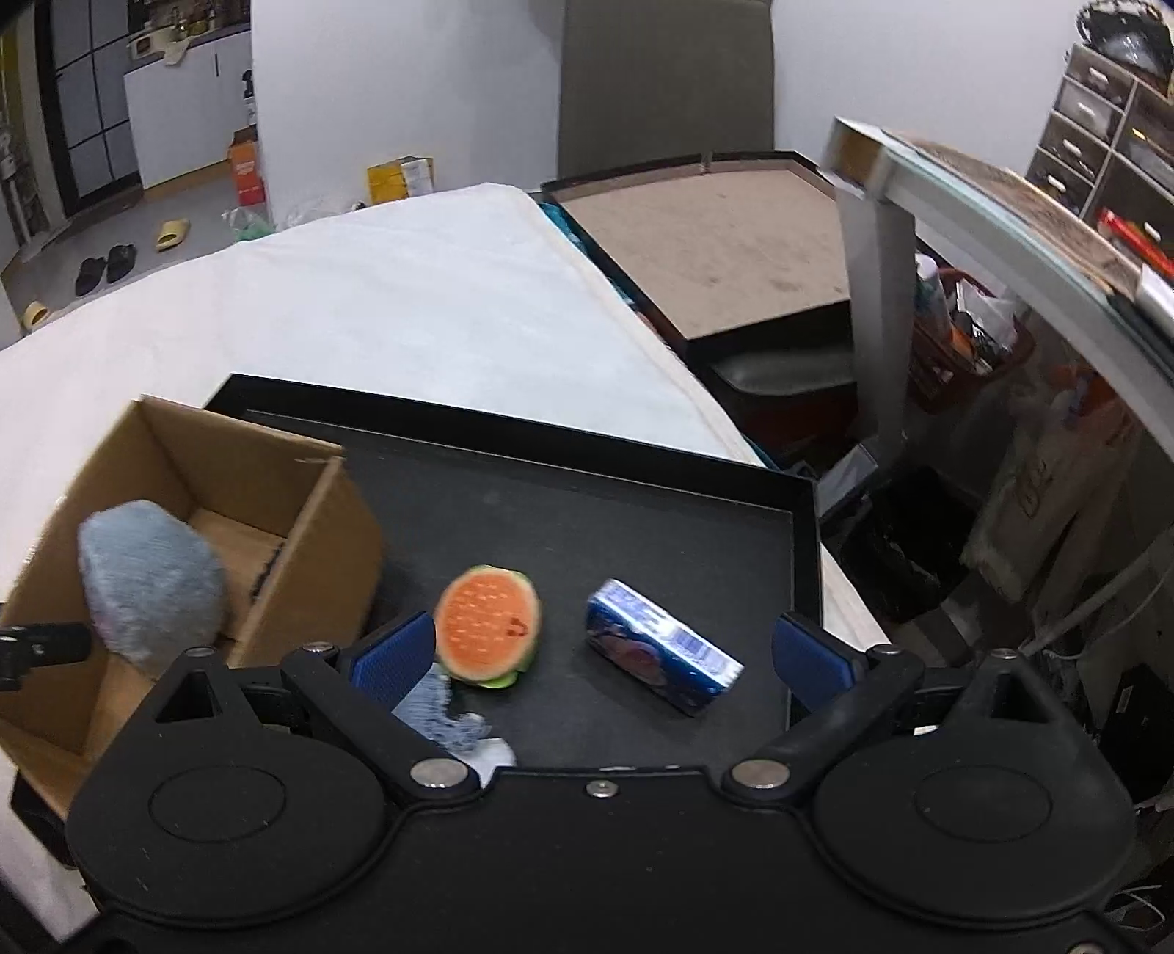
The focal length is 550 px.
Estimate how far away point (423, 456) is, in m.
0.340
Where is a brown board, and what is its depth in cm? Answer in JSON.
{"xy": [704, 241], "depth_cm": 57.6}
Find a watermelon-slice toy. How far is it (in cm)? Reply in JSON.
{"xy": [488, 613], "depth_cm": 25.0}
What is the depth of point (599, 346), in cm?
42.6
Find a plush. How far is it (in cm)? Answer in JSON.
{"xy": [145, 580], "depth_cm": 17.4}
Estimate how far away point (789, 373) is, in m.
0.491
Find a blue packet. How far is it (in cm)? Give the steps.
Location: (660, 645)
Edge pixels: (588, 601), (722, 695)
Size in the image = sqrt((722 - 588)^2 + (695 - 601)^2) = 164 px
Real size ≈ 7.3 cm
Depth = focal length * real size / size in the image = 550 * 7.3 / 164 = 24.5 cm
